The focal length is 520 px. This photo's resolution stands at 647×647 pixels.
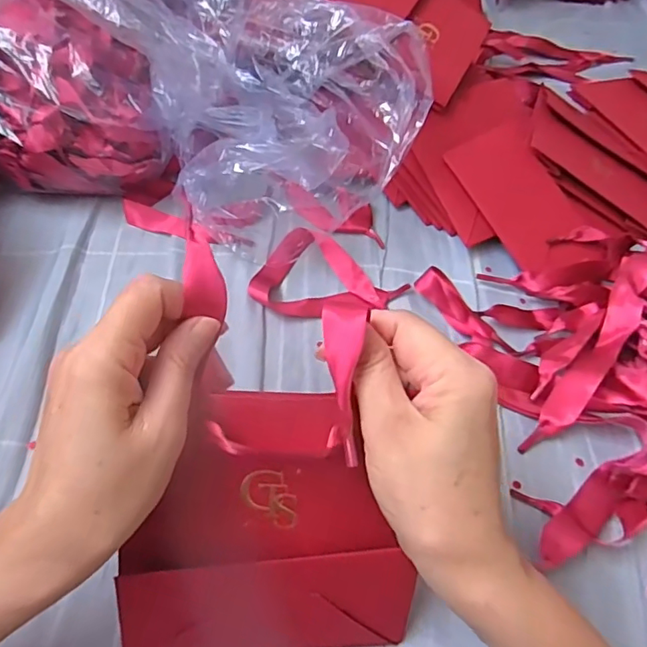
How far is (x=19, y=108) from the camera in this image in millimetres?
375

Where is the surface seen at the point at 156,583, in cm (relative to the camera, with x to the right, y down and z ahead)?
(-7.5, 11.5, 22.5)

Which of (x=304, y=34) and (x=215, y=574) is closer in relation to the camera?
(x=215, y=574)

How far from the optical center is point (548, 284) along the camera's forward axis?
43.1cm

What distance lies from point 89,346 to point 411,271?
302 millimetres

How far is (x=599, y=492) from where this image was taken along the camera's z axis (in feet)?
1.134

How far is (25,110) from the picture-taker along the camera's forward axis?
0.376m

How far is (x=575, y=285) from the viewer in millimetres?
432

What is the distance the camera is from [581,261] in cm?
43.8

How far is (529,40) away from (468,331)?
46.4 cm

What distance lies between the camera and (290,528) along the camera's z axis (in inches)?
9.63

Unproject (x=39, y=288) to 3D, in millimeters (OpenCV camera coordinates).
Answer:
(-219, -27, 370)

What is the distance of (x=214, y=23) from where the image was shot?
39.9cm

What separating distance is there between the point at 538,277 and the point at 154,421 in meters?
0.337

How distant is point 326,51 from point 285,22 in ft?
0.158

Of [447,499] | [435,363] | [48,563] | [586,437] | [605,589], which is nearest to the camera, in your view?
[48,563]

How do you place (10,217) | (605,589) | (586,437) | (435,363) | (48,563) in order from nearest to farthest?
(48,563) → (435,363) → (605,589) → (586,437) → (10,217)

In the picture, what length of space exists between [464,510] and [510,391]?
0.190m

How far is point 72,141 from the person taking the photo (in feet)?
1.242

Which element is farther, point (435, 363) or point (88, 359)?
point (435, 363)

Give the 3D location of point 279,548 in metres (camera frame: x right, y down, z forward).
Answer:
(-0.023, 0.104, 0.243)

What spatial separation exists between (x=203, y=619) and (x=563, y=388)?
266 millimetres
